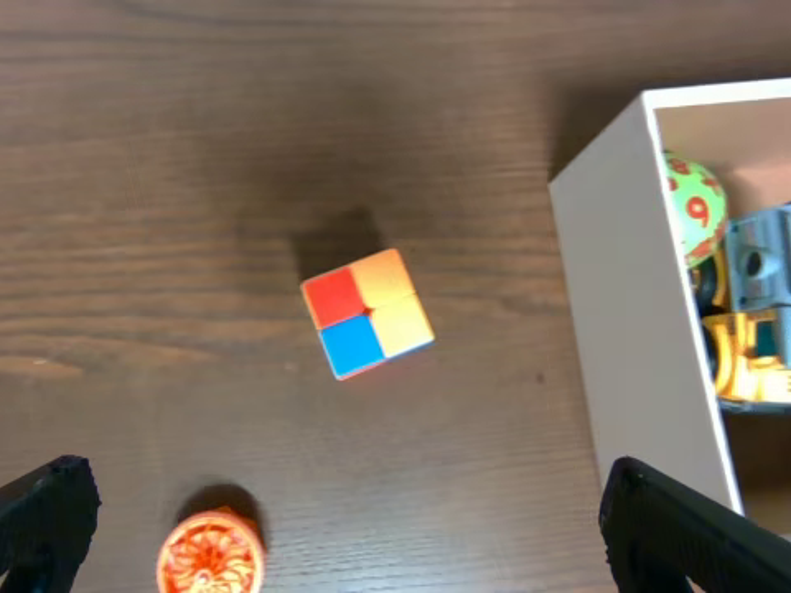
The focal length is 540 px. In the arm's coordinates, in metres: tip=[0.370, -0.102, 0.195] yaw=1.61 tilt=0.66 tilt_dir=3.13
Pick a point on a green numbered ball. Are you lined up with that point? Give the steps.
Green numbered ball: at (696, 190)
Where the gripper would land if lowered straight down: (325, 434)
Gap right in the image ≈ 0.173 m
Gap up in the image ≈ 0.115 m
Image right, in the arm's axes = (cos(yaw), sin(yaw)) = (cos(1.61), sin(1.61)) = (-0.039, 0.999)
Image up, in the arm's axes = (-sin(yaw), cos(yaw)) = (-0.999, -0.039)
Move = gap right × image right + gap up × image up = 0.173 × (-0.039, 0.999) + 0.115 × (-0.999, -0.039) = (-0.122, 0.168) m
New position = tip + move = (0.370, -0.102) + (-0.122, 0.168) = (0.248, 0.066) m
Length of the move = √((-0.122)² + 0.168²) = 0.208 m
Lined up (within 0.02 m)? 0.208 ≥ 0.02, so no
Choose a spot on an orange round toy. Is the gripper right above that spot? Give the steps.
Orange round toy: at (210, 562)
Where the gripper would land if lowered straight down: (325, 434)
Gap right in the image ≈ -0.054 m
Gap up in the image ≈ -0.060 m
Image right, in the arm's axes = (cos(yaw), sin(yaw)) = (cos(1.61), sin(1.61)) = (-0.039, 0.999)
Image up, in the arm's axes = (-sin(yaw), cos(yaw)) = (-0.999, -0.039)
Move = gap right × image right + gap up × image up = -0.054 × (-0.039, 0.999) + (-0.060) × (-0.999, -0.039) = (0.062, -0.052) m
New position = tip + move = (0.370, -0.102) + (0.062, -0.052) = (0.432, -0.154) m
Length of the move = √(0.062² + (-0.052)²) = 0.081 m
Lined up (within 0.02 m)? 0.081 ≥ 0.02, so no
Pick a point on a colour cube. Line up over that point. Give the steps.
Colour cube: at (363, 303)
Where the gripper would land if lowered straight down: (325, 434)
Gap right in the image ≈ 0.017 m
Gap up in the image ≈ 0.062 m
Image right, in the arm's axes = (cos(yaw), sin(yaw)) = (cos(1.61), sin(1.61)) = (-0.039, 0.999)
Image up, in the arm's axes = (-sin(yaw), cos(yaw)) = (-0.999, -0.039)
Move = gap right × image right + gap up × image up = 0.017 × (-0.039, 0.999) + 0.062 × (-0.999, -0.039) = (-0.063, 0.015) m
New position = tip + move = (0.370, -0.102) + (-0.063, 0.015) = (0.307, -0.087) m
Length of the move = √((-0.063)² + 0.015²) = 0.065 m
Lined up before the move (within 0.02 m)? 0.065 ≥ 0.02, so no
